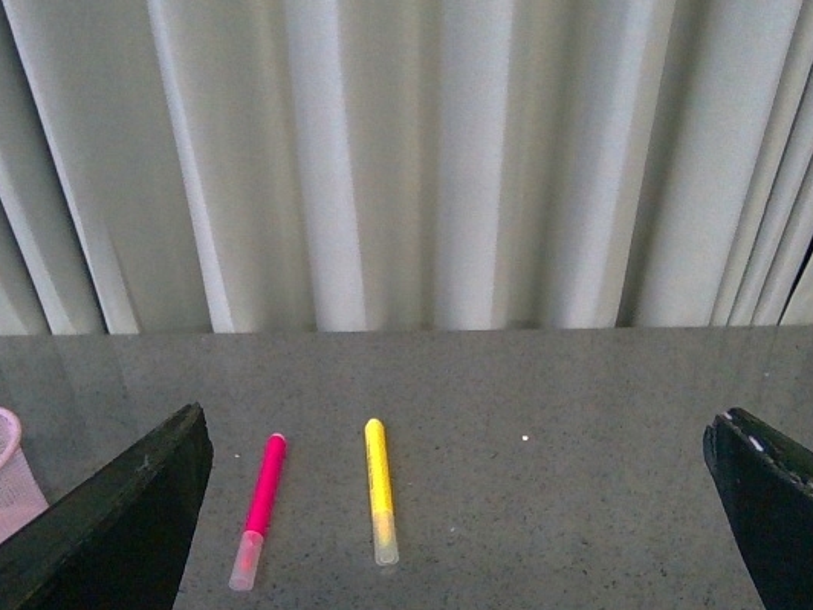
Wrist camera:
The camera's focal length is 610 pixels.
Which way must you shift to be aligned with the pink pen near (251, 545): left or right? Tell me briefly.
Answer:
It's left for the pink pen near (251, 545).
Up or down relative to the camera picture to get the arm pointing at the pink pen near (251, 545)? Tell me briefly.
Answer:
In the picture, down.
tcp to the pink pen near (251, 545) along the approach axis, how far
(in mm) Tell me briefly.
Answer:
194 mm ahead.
